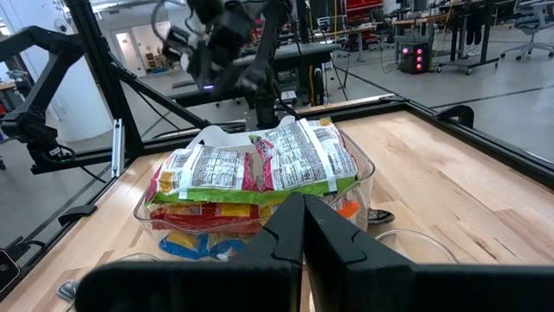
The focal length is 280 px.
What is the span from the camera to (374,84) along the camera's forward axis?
4.394m

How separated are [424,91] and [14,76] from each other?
530.0cm

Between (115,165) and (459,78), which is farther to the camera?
(459,78)

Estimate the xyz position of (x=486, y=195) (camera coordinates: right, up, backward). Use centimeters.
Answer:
(28.7, -5.2, -38.5)

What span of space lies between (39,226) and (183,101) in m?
1.966

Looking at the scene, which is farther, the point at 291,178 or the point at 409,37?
the point at 409,37

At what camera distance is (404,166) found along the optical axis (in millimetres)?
486

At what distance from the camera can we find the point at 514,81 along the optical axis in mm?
3637

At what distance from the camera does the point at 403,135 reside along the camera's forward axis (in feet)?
1.985

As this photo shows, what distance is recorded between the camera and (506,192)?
382 mm

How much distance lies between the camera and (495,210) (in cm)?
35.6

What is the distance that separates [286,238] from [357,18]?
5.447 meters

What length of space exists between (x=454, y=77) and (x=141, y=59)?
5.001 metres

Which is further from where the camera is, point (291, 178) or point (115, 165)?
point (115, 165)

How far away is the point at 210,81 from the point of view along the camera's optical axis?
0.465 metres

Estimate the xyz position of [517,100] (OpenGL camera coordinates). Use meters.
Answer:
(2.639, 0.627, -3.075)

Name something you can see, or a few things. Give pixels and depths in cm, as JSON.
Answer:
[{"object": "ramen packs", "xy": [259, 160], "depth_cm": 34.2}]

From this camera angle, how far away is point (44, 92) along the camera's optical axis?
0.712 metres
